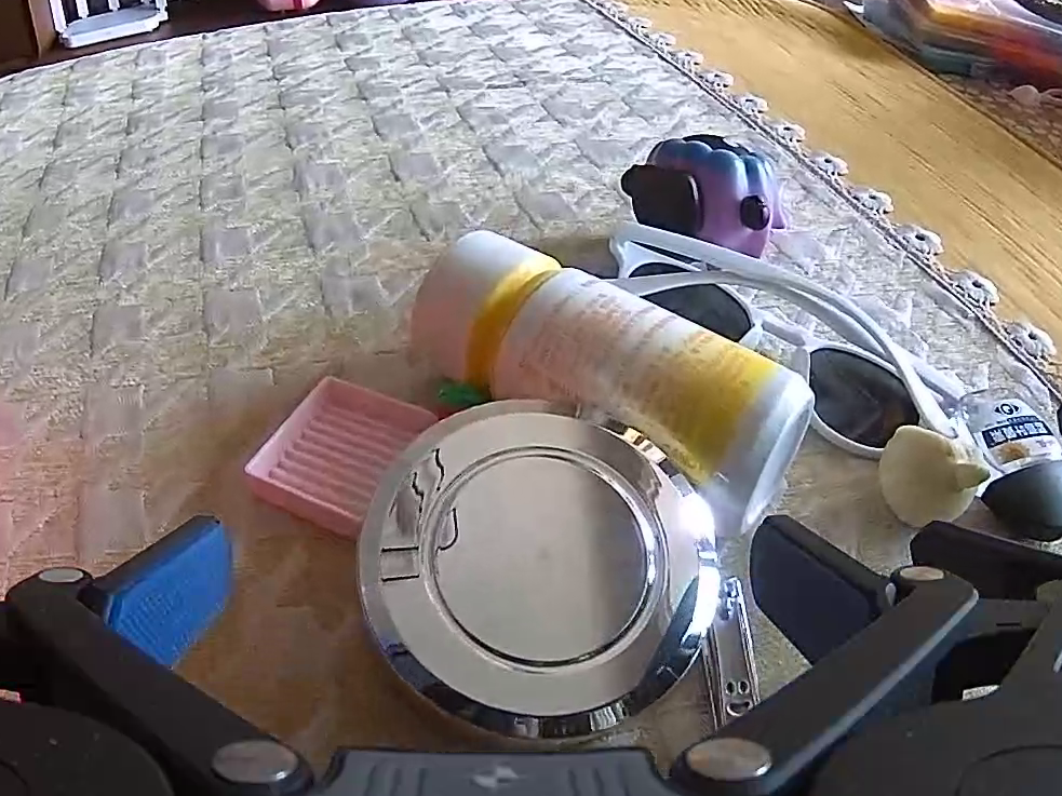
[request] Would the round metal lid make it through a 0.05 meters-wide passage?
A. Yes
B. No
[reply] B
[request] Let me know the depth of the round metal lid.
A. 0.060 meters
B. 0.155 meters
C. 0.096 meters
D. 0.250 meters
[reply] B
